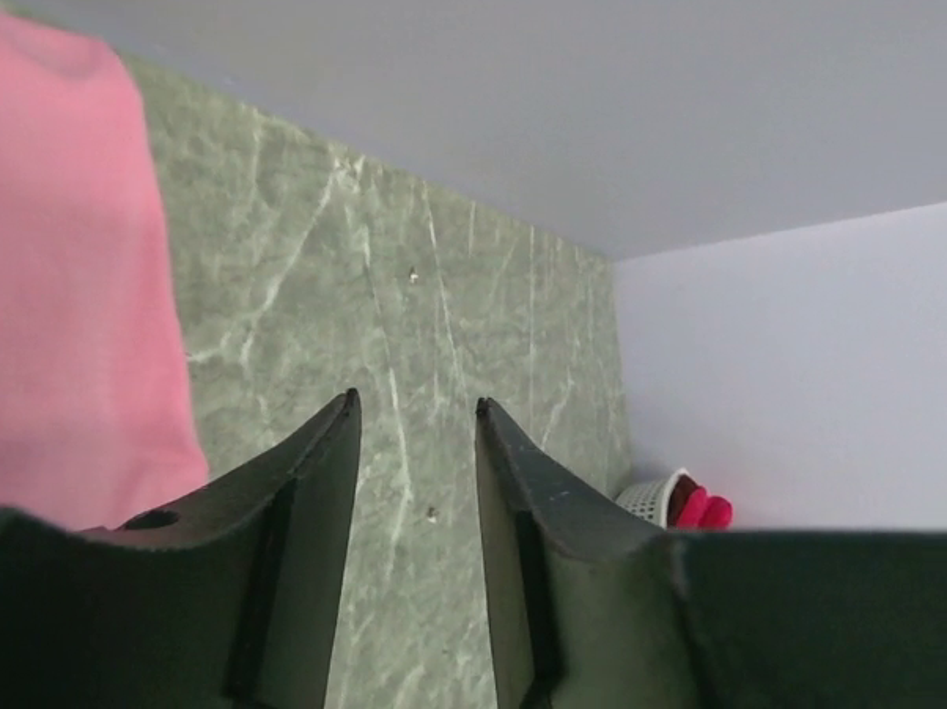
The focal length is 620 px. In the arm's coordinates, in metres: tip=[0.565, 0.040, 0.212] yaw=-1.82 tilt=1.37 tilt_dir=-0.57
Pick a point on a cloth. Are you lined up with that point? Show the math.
Cloth: at (68, 426)
Spot straight below the gripper: (76, 447)
Offset right in the image ≈ -0.005 m
Offset up in the image ≈ 0.007 m
Image right, in the arm's axes = (cos(yaw), sin(yaw)) = (cos(-1.82), sin(-1.82)) = (-0.247, -0.969)
Image up, in the arm's axes = (-sin(yaw), cos(yaw)) = (0.969, -0.247)
Move = offset right × image right + offset up × image up = -0.005 × (-0.247, -0.969) + 0.007 × (0.969, -0.247) = (0.008, 0.003) m
New position = tip + move = (0.565, 0.040) + (0.008, 0.003) = (0.573, 0.043) m
Length of the move = √(0.008² + 0.003²) = 0.009 m
Lined up (within 0.02 m)? 0.009 < 0.02, so yes
